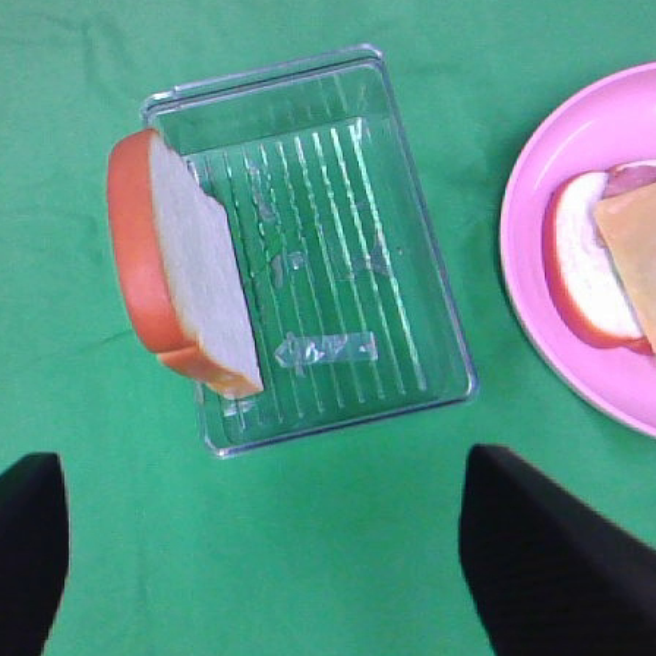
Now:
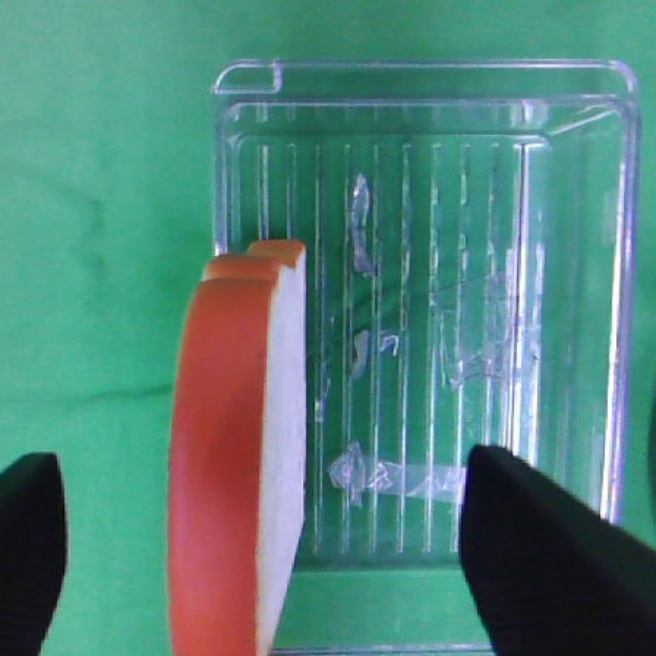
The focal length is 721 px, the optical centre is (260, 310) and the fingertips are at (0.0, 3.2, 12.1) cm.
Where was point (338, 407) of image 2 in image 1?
[273, 311]
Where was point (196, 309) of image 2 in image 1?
[111, 161]
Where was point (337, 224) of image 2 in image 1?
[244, 193]
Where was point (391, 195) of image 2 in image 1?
[277, 170]
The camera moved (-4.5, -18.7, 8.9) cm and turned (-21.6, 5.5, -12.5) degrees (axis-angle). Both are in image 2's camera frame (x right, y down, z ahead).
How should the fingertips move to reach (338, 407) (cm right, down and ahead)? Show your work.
Same point in image 1: (273, 311)
Lens distortion: small
Without the rotation = (273, 311) rotated by (21.6, -5.5, 12.5) degrees = (233, 23)
Shift in y = 23 - 407 = -384 px
Pixels from centre = 23 - 310 = -287 px
Depth = (focal length · move down - pixels from centre · move ahead) / shift = (721 · (-18.7) - (-287) · 8.9) / (-384) = (-13482.7 - (-2554.3)) / (-384) = -10928.4 / (-384) = 28.5 cm
Right of the camera = (x - centre x) · depth / focal length = (338 - 260) · 28.5 / 721 = 3.1 cm
Down from the camera = (y - centre y) · depth / focal length = (407 - 310) · 28.5 / 721 = 3.8 cm
Offset = (right, down, depth) - fingertips = (3.1, 3.8, 28.5) - (0.0, 3.2, 12.1) = (3.1, 0.6, 16.4) cm
Would the fingertips close on that exact spot? no
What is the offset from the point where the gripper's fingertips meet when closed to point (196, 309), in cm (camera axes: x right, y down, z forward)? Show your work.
Same point in image 1: (111, 161)
Lens distortion: small
Without the rotation = (111, 161) rotated by (21.6, -5.5, 12.5) degrees = (80, -216)
Shift in y = -216 - 309 = -525 px
Pixels from centre = -216 - 310 = -526 px
Depth = (focal length · move down - pixels from centre · move ahead) / shift = (721 · (-18.7) - (-526) · 8.9) / (-525) = (-13482.7 - (-4681.4)) / (-525) = -8801.3 / (-525) = 16.8 cm
Right of the camera = (x - centre x) · depth / focal length = (196 - 260) · 16.8 / 721 = -1.5 cm
Down from the camera = (y - centre y) · depth / focal length = (309 - 310) · 16.8 / 721 = 0.0 cm
Offset = (right, down, depth) - fingertips = (-1.5, 0.0, 16.8) - (0.0, 3.2, 12.1) = (-1.5, -3.2, 4.7) cm
Would the fingertips close on that exact spot? no
